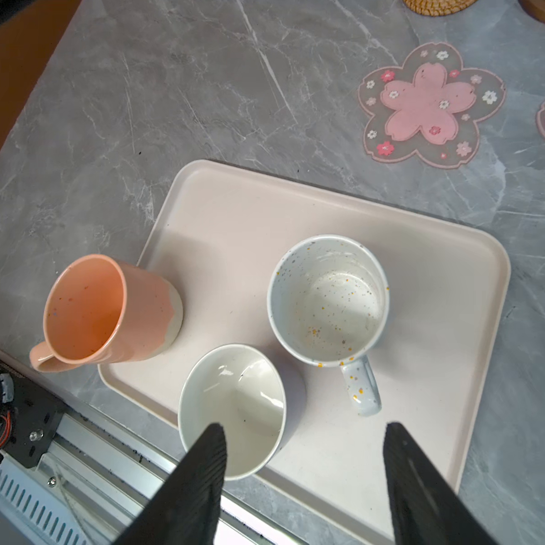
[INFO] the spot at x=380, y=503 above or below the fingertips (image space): Below.
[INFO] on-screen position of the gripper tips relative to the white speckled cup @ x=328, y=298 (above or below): Below.
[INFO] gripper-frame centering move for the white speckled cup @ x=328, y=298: Right: 1.1 in, down: 3.2 in.
